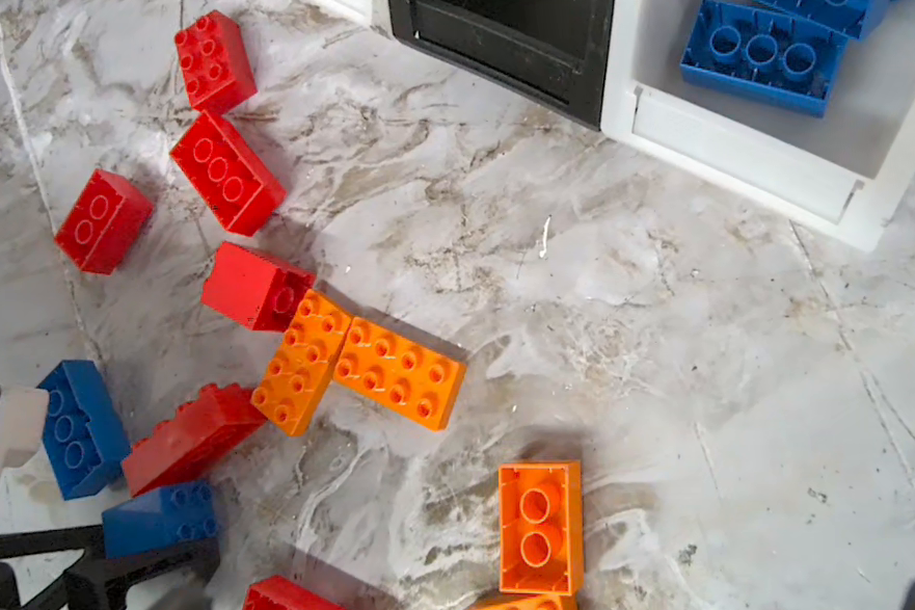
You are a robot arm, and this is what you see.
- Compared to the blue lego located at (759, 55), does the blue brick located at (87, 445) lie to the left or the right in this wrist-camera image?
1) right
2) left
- 2
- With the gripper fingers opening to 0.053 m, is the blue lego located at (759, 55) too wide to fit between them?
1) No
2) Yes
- 1
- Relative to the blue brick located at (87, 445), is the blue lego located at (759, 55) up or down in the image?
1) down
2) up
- 2
